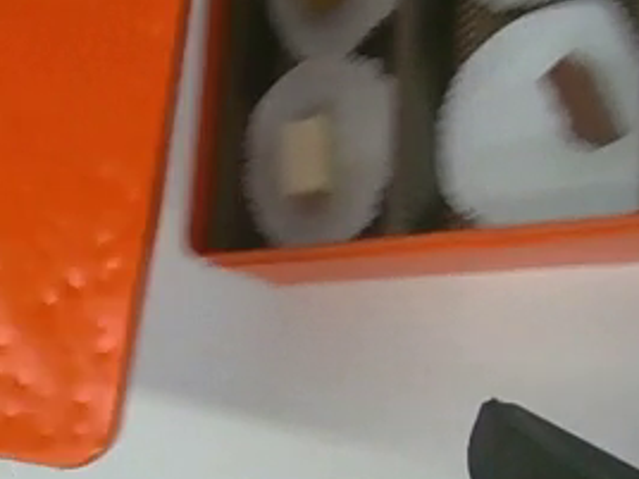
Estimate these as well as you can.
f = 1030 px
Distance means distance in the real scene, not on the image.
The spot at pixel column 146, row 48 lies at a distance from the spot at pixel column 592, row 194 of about eight inches.
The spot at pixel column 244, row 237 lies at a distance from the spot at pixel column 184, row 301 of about three inches.
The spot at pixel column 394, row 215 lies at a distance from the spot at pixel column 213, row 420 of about six inches.
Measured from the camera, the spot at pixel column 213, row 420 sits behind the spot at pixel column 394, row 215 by three inches.
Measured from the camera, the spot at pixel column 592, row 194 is seventeen inches away.
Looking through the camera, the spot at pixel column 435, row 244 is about sixteen inches away.
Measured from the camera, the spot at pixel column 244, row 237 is twenty inches away.
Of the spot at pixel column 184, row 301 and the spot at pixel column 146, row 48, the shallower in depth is the spot at pixel column 146, row 48.
